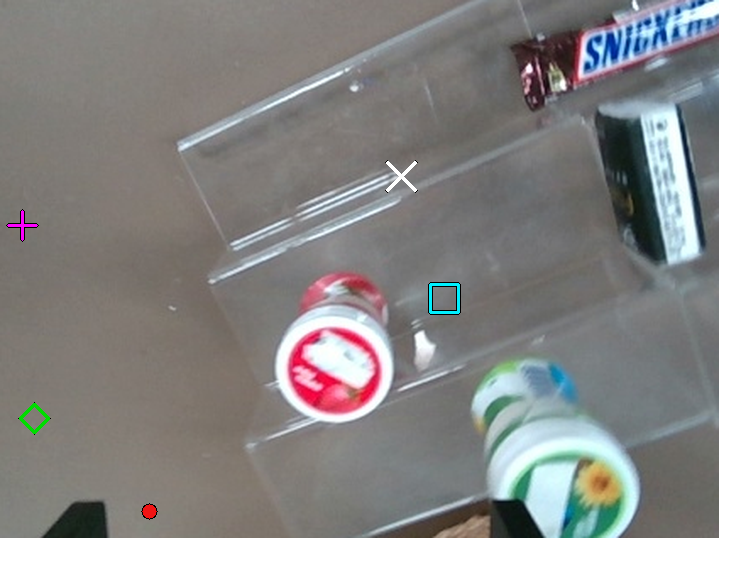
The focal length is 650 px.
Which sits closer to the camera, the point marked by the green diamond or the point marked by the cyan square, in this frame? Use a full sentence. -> Comparing how far the point marked by the green diamond and the point marked by the cyan square are from the camera, the nearer is the point marked by the cyan square.
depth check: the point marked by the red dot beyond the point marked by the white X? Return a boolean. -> True
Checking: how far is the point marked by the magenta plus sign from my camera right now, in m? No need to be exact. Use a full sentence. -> Looking through the camera, the point marked by the magenta plus sign is about 0.47 m away.
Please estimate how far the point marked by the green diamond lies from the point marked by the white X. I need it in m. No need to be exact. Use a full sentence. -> The 3D distance between the point marked by the green diamond and the point marked by the white X comes to 0.35 m.
